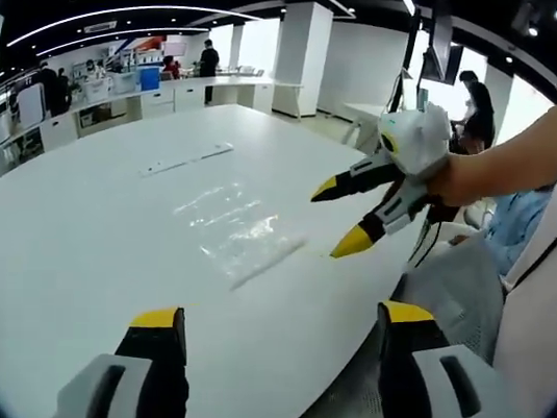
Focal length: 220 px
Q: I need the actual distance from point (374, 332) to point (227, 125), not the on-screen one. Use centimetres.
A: It comes to 86.9 centimetres.
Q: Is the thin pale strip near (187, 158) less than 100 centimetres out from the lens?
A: yes
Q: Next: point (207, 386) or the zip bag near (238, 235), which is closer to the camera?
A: Point (207, 386) is nearer the lens.
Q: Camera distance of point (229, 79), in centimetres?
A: Around 279.6 centimetres.
